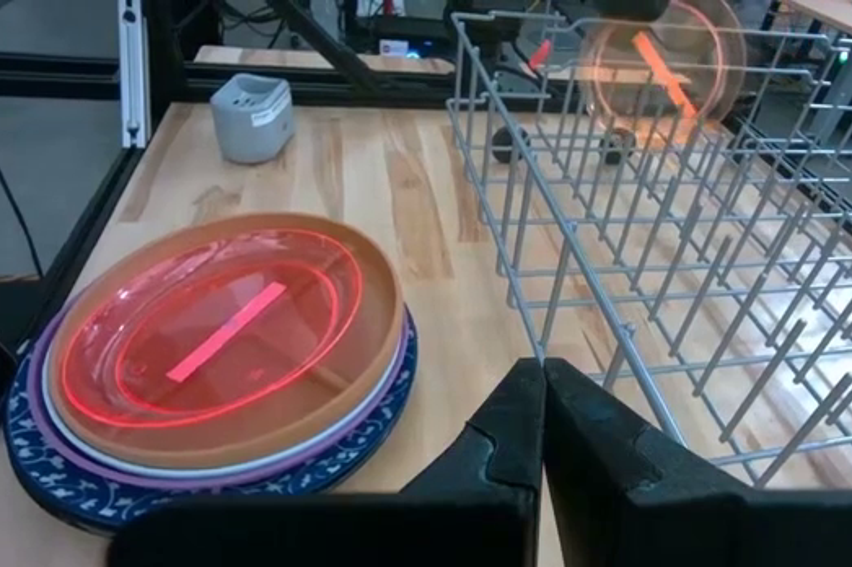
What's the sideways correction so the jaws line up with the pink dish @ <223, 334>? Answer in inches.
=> I'd say 7 inches to the left.
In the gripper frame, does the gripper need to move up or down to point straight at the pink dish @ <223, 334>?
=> It's down.
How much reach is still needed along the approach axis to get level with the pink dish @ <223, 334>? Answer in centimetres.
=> About 18 centimetres.
